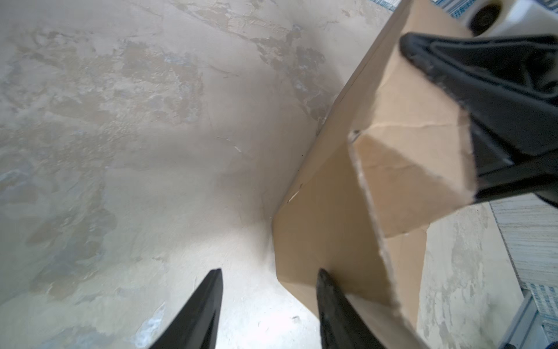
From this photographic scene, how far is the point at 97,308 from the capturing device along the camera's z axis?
0.138m

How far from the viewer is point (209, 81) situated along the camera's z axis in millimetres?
220

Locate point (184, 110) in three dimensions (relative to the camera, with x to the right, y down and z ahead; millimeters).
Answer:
(-85, -55, 199)

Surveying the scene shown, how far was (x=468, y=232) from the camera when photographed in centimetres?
40.6

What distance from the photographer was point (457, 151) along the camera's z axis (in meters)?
0.080

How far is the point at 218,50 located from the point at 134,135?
135mm

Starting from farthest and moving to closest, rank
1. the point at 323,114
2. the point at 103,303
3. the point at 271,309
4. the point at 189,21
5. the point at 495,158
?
1. the point at 323,114
2. the point at 189,21
3. the point at 271,309
4. the point at 103,303
5. the point at 495,158

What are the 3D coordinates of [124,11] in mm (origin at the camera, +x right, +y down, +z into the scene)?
(-144, -148, 196)

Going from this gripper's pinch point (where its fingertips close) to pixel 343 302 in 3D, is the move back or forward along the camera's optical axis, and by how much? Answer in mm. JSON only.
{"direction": "back", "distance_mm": 24}

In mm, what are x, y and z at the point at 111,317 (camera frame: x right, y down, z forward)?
(-112, 100, 140)

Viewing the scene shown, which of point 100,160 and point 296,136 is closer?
point 100,160

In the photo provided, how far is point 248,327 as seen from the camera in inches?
7.01

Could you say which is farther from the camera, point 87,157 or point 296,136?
point 296,136

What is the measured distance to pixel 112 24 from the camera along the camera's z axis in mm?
188

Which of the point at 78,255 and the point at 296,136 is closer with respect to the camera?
the point at 78,255

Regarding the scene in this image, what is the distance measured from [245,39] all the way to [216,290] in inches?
10.71

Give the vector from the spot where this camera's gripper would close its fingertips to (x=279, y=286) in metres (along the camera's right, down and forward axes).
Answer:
(0.013, 0.062, 0.105)

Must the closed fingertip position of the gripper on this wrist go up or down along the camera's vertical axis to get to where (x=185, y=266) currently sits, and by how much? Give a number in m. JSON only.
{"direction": "down", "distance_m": 0.028}

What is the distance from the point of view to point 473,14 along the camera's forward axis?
15.3cm

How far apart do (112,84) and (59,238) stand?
12.4 cm

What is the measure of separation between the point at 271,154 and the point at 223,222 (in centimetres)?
9.1

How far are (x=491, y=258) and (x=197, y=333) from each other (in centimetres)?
63.9

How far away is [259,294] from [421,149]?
0.587 ft

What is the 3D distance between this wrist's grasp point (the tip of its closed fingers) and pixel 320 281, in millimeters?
25

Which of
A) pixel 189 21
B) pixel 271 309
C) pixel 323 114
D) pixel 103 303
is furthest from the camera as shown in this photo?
pixel 323 114

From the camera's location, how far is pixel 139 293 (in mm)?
151

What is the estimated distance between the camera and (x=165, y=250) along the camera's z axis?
0.164 metres
